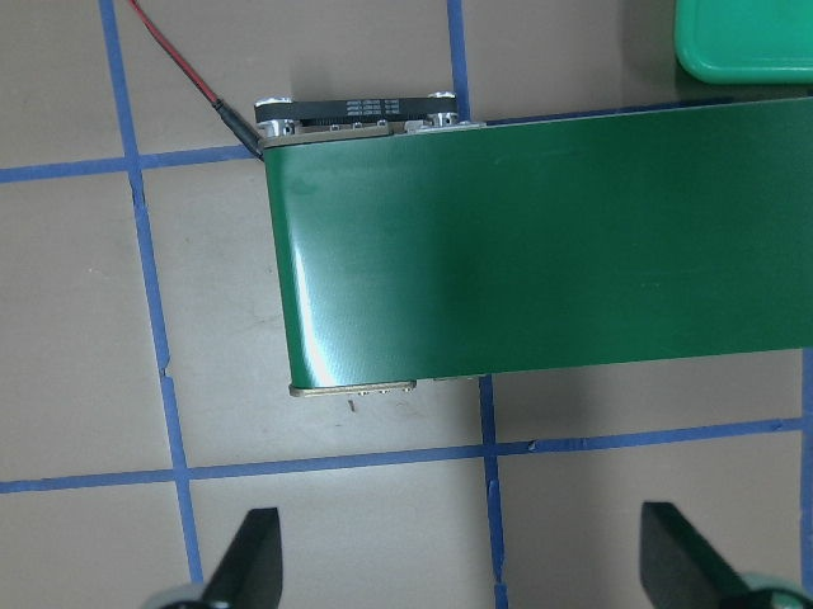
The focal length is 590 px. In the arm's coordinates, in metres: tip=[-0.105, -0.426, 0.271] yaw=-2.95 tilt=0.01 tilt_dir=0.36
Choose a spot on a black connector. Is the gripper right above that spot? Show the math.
Black connector: pixel (241, 127)
Going straight down, the gripper lands at: (436, 361)
Error right in the image ≈ -0.132 m
Error up in the image ≈ 0.156 m
Image right, in the arm's axes = (cos(yaw), sin(yaw)) = (cos(-2.95), sin(-2.95)) = (-0.982, -0.190)
Image up, in the arm's axes = (-sin(yaw), cos(yaw)) = (0.190, -0.982)
Move = error right × image right + error up × image up = -0.132 × (-0.982, -0.190) + 0.156 × (0.190, -0.982) = (0.159, -0.128) m
Target = tip + move = (-0.105, -0.426) + (0.159, -0.128) = (0.054, -0.554) m
Length of the move = √(0.159² + (-0.128)²) = 0.204 m
Lined up (within 0.02 m)? 0.204 ≥ 0.02, so no
